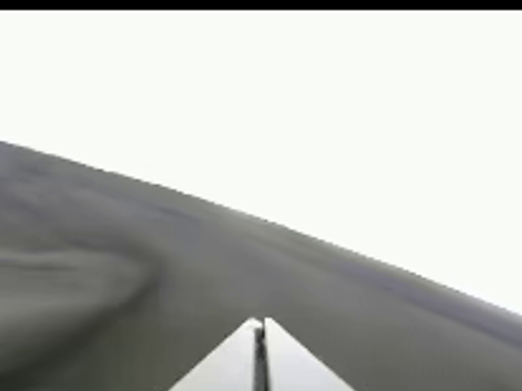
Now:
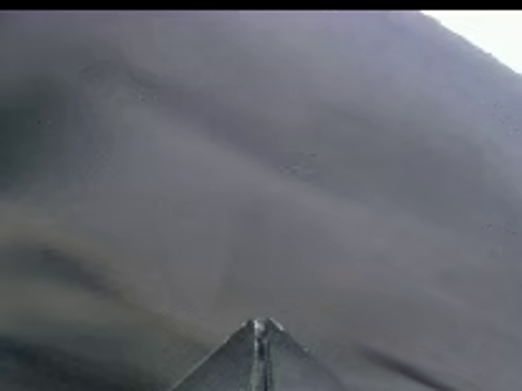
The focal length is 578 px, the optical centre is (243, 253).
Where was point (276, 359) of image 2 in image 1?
on the gripper
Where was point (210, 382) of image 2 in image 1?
on the gripper
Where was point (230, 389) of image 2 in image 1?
on the gripper
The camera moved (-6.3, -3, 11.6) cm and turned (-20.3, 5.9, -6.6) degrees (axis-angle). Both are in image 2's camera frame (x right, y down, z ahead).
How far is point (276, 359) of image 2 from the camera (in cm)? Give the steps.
Match in image 1: it moves with the camera, so can't triangulate
Depth ≈ 14.0 cm
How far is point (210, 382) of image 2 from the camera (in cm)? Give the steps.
Match in image 1: it moves with the camera, so can't triangulate
Depth ≈ 12.4 cm
